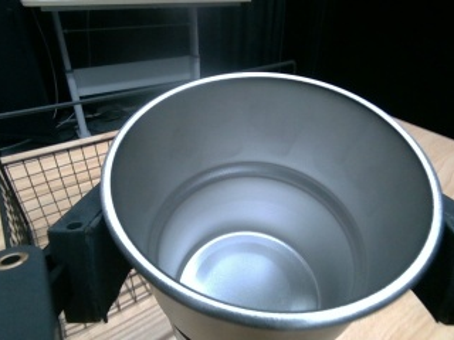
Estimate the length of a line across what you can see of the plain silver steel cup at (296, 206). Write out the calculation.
True span ~ 7.0 cm
Edges: (104, 206), (441, 206)
Apparent span = 441 - 104 = 337 px
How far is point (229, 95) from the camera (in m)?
0.09
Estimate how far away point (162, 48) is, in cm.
200.4
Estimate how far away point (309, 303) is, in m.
0.10
